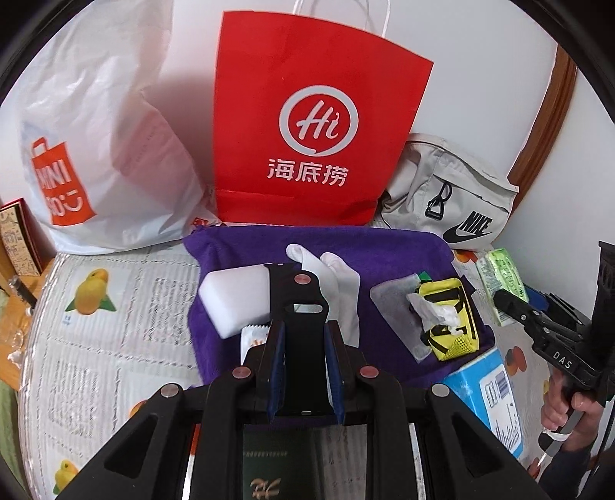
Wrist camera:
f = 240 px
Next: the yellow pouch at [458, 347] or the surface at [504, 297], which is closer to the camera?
the surface at [504, 297]
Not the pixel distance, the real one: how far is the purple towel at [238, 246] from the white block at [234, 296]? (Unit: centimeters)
9.0 centimeters
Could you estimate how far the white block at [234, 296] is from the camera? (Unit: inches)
7.2 inches
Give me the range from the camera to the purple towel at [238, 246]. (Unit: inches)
10.1 inches
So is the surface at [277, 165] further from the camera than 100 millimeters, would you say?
yes
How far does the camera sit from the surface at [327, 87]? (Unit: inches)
7.3 inches
